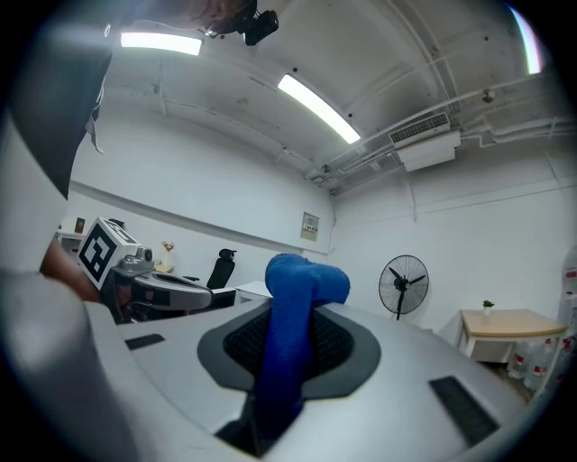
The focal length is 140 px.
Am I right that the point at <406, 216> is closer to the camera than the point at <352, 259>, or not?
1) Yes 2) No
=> 1)
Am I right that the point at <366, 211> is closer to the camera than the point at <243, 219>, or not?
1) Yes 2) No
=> 2)
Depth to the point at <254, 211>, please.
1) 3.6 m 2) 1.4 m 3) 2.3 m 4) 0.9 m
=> 3)
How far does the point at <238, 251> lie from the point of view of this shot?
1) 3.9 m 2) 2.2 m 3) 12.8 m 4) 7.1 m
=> 2)
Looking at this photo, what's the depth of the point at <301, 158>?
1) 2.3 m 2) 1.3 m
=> 1)
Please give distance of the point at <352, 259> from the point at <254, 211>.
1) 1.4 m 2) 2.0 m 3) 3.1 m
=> 2)
